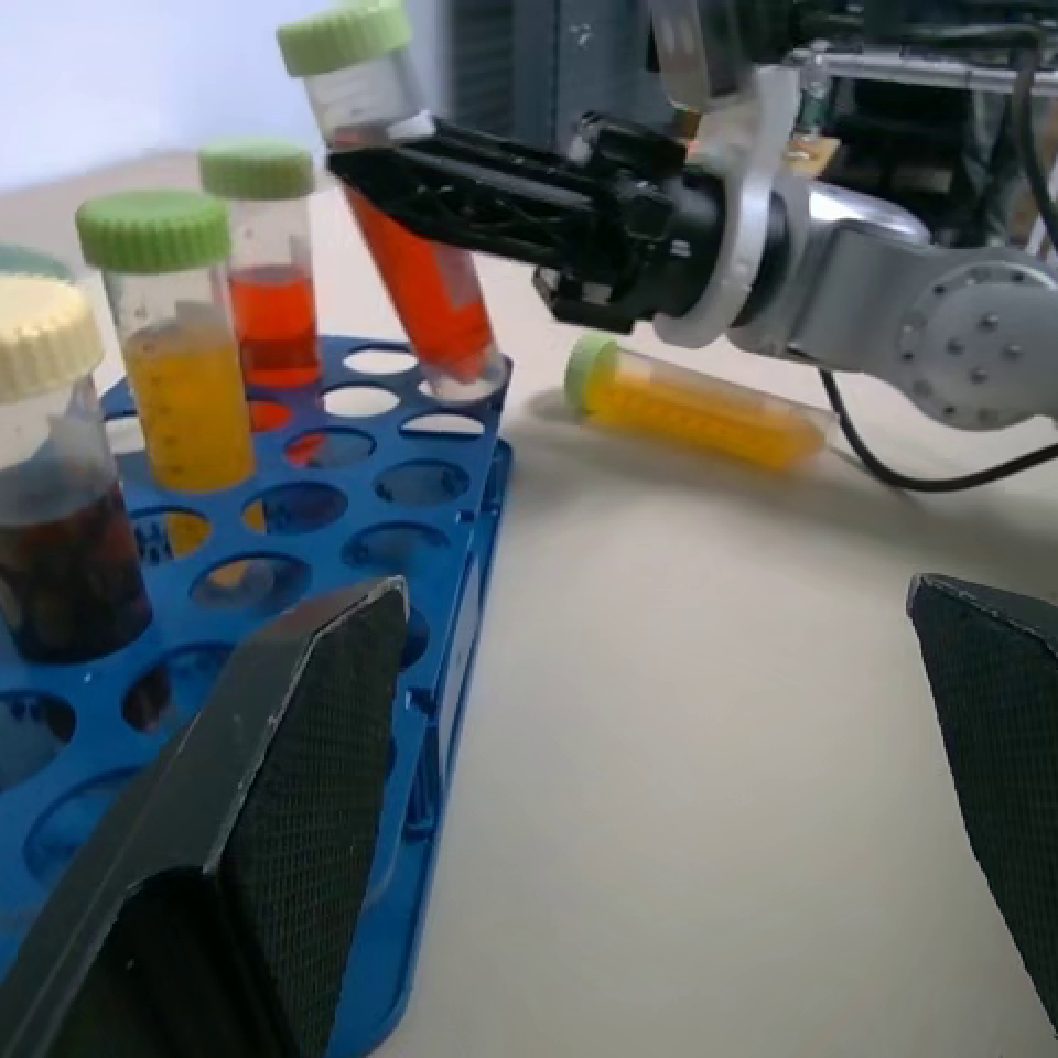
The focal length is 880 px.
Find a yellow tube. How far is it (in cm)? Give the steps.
Pixel: (697, 406)
Opposite edges: (567, 370), (815, 456)
Size in pixels = √((815 - 567)² + (456 - 370)²) = 262 px
Actual size ≈ 11.2 cm
Depth = focal length · actual size / size in pixels = 880 · 11.2 / 262 = 37.6 cm
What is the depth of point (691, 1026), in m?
0.174
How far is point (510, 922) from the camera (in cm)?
19.0
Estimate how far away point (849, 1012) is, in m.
0.177
